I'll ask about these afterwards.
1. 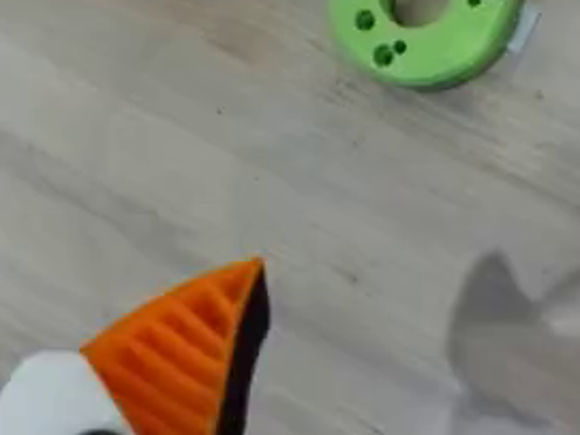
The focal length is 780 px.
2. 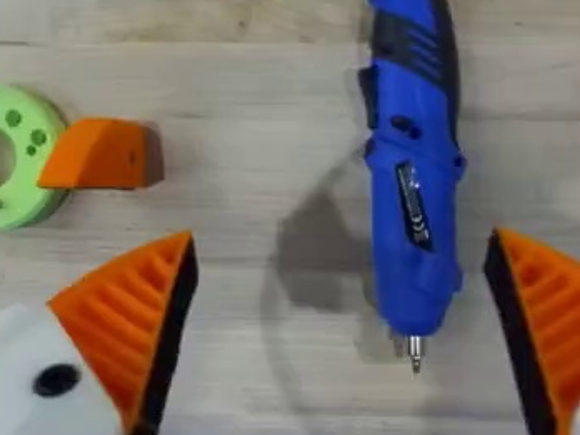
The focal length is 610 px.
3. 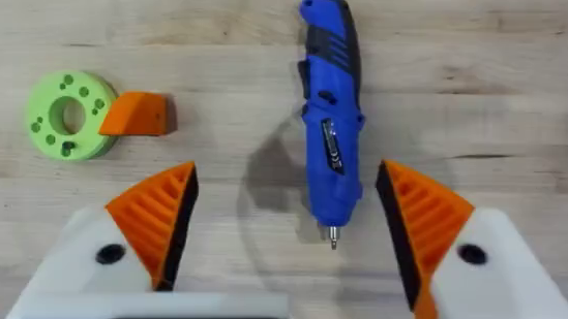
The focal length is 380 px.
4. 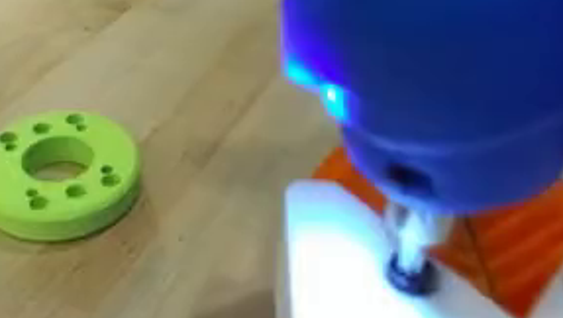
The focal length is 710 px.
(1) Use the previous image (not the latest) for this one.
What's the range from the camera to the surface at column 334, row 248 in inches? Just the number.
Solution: 14.3
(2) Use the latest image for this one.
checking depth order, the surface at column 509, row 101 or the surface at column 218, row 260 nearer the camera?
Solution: surface at column 509, row 101
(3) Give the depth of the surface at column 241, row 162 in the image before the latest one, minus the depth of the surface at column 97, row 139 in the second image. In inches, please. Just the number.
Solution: 2.2
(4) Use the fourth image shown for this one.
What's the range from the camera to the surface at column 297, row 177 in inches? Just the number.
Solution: 16.6
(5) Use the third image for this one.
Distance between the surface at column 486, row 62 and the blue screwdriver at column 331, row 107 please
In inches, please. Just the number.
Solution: 6.2
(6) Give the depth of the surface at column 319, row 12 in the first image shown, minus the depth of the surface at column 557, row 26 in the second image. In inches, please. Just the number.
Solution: 2.1
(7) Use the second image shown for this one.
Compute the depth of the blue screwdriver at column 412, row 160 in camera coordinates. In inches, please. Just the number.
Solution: 12.5
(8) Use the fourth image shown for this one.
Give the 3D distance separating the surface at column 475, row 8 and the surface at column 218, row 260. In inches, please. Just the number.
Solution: 11.3
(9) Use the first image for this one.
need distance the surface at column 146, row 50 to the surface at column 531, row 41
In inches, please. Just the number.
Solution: 8.1
